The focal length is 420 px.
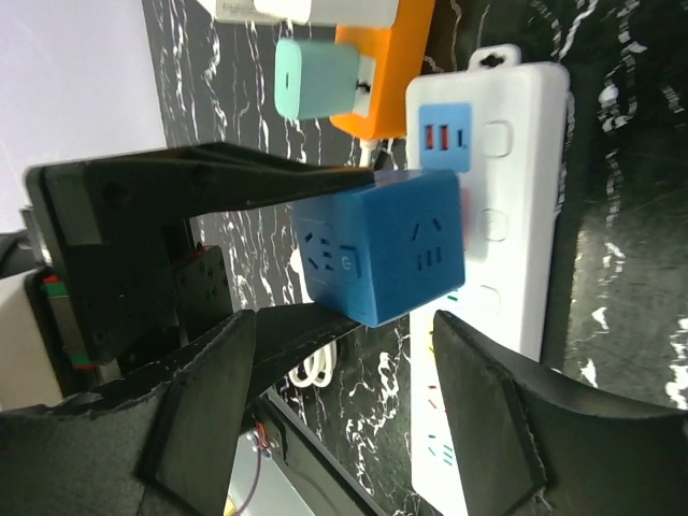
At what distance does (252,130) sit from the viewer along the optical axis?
44.5cm

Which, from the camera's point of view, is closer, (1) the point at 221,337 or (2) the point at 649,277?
(1) the point at 221,337

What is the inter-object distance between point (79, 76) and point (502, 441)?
781mm

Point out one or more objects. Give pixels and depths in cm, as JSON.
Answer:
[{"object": "blue plug", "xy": [387, 258], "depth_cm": 17.6}, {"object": "white power strip", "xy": [505, 194], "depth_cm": 20.0}]

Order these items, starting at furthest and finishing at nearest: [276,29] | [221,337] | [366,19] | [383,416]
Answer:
[383,416]
[276,29]
[366,19]
[221,337]

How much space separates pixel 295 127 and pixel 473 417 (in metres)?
0.332

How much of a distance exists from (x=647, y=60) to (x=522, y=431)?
0.172 metres

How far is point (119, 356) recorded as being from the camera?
0.146 meters

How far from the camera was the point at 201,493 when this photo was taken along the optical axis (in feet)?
0.308

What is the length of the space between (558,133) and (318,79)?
0.130m

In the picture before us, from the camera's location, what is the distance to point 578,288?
0.215 m

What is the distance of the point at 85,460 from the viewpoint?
0.180ft

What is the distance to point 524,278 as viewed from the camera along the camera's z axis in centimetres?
20.5

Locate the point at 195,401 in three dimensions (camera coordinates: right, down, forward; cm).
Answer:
(-3.3, 3.0, 9.0)

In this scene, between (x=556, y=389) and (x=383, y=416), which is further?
(x=383, y=416)

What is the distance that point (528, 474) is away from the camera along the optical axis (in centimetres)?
6.9

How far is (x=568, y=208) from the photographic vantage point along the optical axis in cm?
20.8

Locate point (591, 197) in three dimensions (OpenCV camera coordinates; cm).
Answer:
(11.5, -3.1, 19.8)
